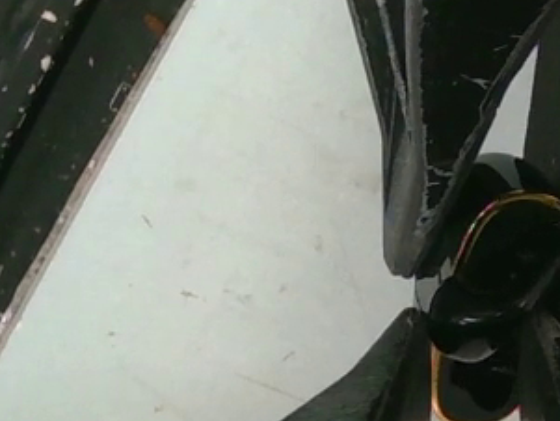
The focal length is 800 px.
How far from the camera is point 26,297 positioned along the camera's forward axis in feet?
1.197

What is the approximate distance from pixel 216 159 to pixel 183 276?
0.181 ft

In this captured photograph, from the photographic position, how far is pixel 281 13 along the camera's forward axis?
13.36 inches

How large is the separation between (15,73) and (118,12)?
4.4cm

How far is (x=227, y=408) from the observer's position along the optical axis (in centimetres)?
40.0

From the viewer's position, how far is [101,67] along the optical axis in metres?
0.338

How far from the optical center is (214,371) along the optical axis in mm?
391

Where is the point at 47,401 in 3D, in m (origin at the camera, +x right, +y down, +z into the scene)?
(-0.098, 0.084, 0.382)

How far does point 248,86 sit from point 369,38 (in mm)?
188

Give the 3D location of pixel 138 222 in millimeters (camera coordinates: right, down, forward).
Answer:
(-56, 5, 360)

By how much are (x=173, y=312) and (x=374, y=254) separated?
0.309 ft

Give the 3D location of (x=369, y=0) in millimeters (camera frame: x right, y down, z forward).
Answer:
(18, -41, 158)

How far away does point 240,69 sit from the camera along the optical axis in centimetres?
34.5

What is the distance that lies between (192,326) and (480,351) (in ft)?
0.846

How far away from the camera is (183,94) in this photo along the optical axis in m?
0.344

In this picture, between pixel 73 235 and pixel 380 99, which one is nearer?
pixel 380 99

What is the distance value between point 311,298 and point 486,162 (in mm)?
242

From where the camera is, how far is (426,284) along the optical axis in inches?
6.31

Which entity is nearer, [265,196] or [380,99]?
[380,99]

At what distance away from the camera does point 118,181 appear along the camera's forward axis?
35.3 centimetres
